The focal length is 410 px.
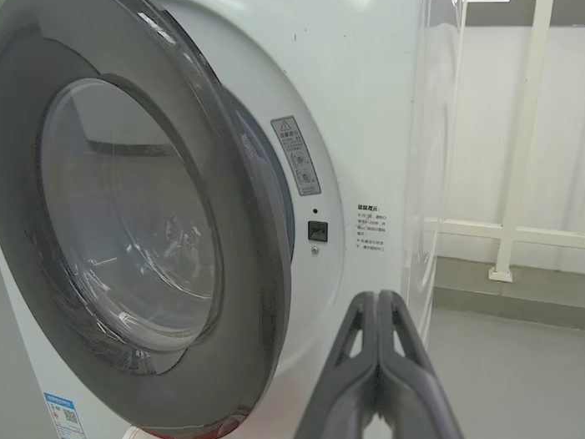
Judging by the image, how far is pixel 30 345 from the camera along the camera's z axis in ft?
2.260

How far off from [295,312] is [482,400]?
58.0 cm

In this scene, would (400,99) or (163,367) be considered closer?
(400,99)

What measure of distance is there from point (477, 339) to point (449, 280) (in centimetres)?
18.6

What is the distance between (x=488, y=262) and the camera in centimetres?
119.1

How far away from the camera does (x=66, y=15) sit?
0.387 metres

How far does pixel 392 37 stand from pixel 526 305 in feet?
3.256

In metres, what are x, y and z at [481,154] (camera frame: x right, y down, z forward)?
(0.540, -0.189, 1.116)

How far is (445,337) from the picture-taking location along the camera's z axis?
1028 mm

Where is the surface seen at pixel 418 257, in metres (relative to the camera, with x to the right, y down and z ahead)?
(0.150, 0.045, 0.477)

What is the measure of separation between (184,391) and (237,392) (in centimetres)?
9.6

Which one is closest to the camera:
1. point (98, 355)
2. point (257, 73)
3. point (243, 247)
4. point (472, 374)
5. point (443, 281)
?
point (243, 247)

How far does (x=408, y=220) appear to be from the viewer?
392mm

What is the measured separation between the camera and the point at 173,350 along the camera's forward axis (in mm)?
491

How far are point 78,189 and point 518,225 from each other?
1.111 metres

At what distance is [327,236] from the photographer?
435 mm

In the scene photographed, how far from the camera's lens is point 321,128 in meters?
0.387

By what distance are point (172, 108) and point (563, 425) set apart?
2.851 feet

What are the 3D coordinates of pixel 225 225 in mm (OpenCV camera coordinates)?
(-52, 5, 339)

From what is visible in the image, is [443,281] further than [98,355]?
Yes

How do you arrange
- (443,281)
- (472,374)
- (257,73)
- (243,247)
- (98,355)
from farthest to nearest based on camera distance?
(443,281) → (472,374) → (98,355) → (257,73) → (243,247)

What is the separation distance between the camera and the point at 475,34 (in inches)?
40.76
